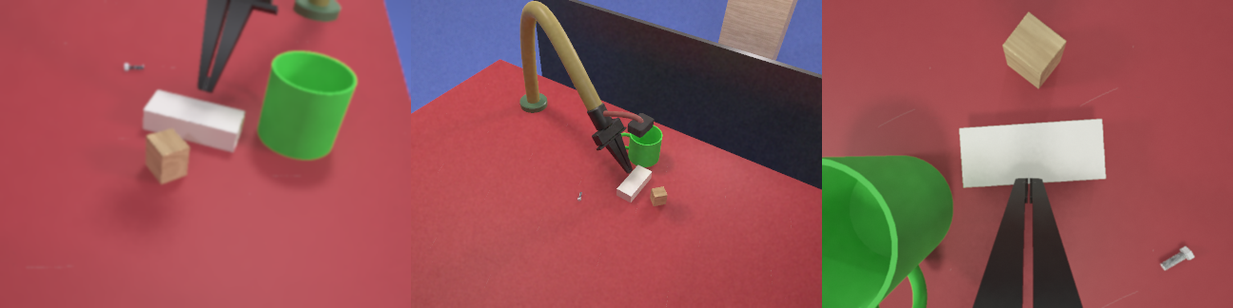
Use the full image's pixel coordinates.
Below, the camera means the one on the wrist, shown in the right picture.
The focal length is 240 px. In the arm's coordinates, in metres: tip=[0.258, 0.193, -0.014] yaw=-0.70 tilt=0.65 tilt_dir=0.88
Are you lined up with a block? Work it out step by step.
Block: at (1033, 152)
Where the gripper would land if lowered vertically: (1028, 178)
Offset right in the image ≈ 0.003 m
Offset up in the image ≈ 0.020 m
Image right, in the arm's axes = (cos(yaw), sin(yaw)) = (cos(-0.70), sin(-0.70)) = (0.765, -0.644)
Image up, in the arm's axes = (-sin(yaw), cos(yaw)) = (0.644, 0.765)
Move = offset right × image right + offset up × image up = 0.003 × (0.765, -0.644) + 0.020 × (0.644, 0.765) = (0.015, 0.013) m
Goal = tip + move = (0.258, 0.193) + (0.015, 0.013) = (0.273, 0.206) m
Distance to move = √(0.015² + 0.013²) = 0.01985 m
Lined up (within 0.02 m)? 0.01985 < 0.02, so yes
